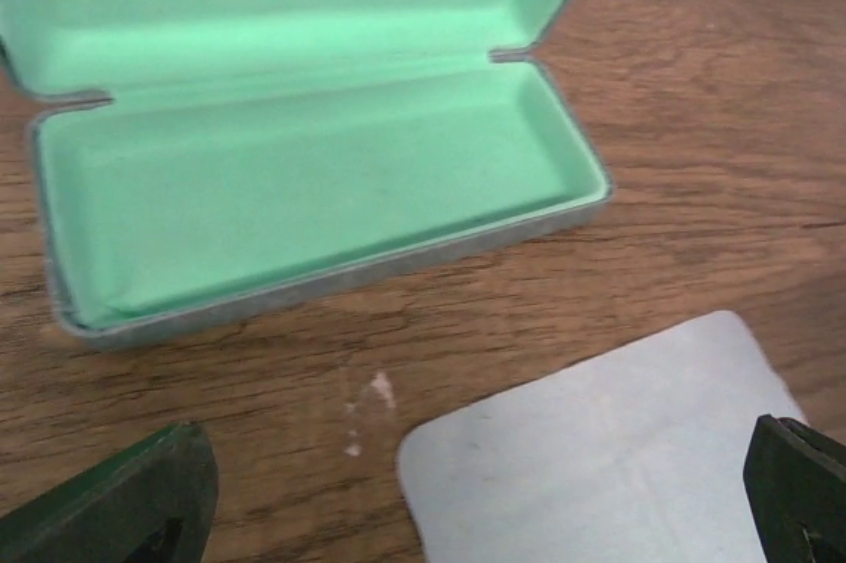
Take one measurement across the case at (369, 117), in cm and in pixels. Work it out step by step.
Real size ≈ 15.9 cm
Edges: (40, 117), (572, 117)
Apparent size = 572 - 40 = 532 px
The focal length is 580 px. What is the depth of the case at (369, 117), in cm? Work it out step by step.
Depth = focal length · real size / apparent size = 580 · 15.9 / 532 = 17.3 cm
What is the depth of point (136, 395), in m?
0.14
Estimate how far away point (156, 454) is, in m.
0.08
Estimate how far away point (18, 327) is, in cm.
13.9
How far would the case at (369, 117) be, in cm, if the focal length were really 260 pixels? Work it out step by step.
Depth = focal length · real size / apparent size = 260 · 15.9 / 532 = 7.8 cm
